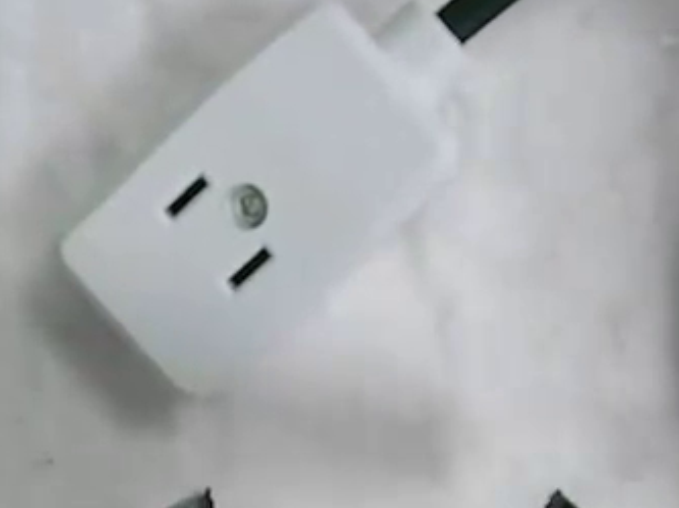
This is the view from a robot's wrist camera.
I want to know how far the two-outlet socket block at pixel (x=323, y=141) is from the camera. Report lengths in cm. A rough figure will do. -> 10
What's the biggest dimension of the two-outlet socket block at pixel (x=323, y=141) (cm)? A rough figure will do. -> 5
Does the two-outlet socket block at pixel (x=323, y=141) have a width larger than 1 cm? Yes or no? -> yes
